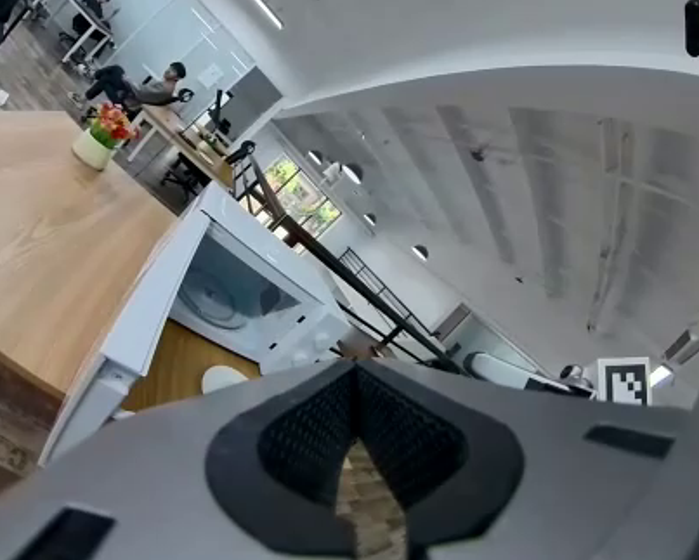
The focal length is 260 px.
camera to point [236, 316] distance pls
Options: 1.5 m | 0.3 m | 0.7 m
0.7 m
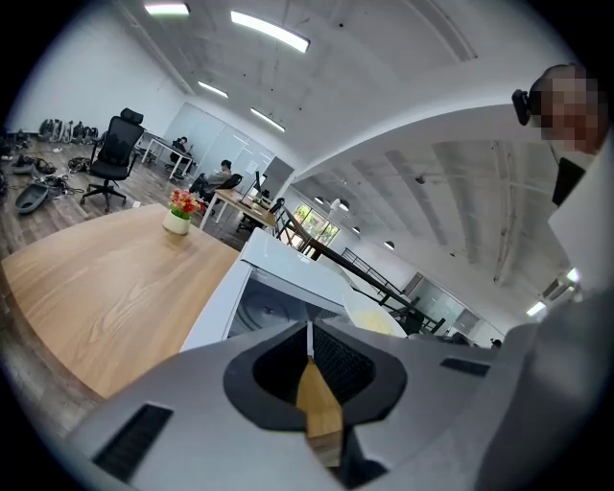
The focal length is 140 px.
camera to the turntable at [266, 308] distance pls
Options: 0.3 m | 0.1 m | 0.5 m
0.5 m
